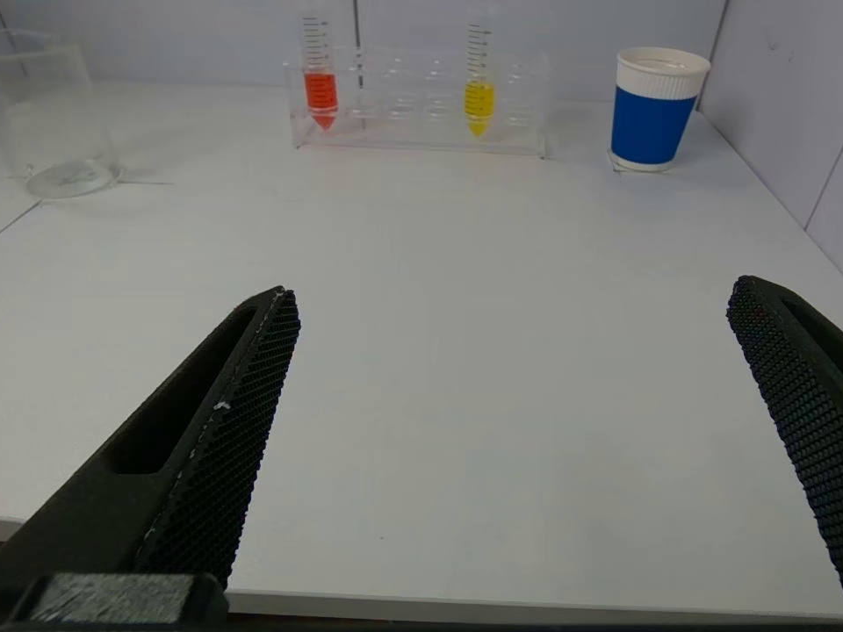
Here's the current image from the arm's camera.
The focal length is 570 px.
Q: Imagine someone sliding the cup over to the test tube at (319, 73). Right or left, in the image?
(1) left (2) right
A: (1)
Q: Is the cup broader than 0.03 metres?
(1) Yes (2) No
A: (1)
